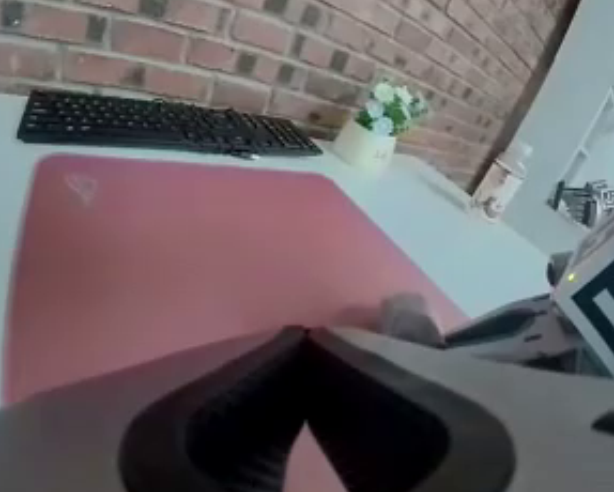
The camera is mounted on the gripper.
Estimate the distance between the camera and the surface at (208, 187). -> 35.4 centimeters
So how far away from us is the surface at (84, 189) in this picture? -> 26.7 centimeters
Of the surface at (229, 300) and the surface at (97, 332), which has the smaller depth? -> the surface at (97, 332)
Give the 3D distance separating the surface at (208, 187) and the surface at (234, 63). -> 27.0 centimeters
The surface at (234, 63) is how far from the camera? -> 47.7 centimeters
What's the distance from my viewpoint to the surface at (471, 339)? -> 24.4 centimeters
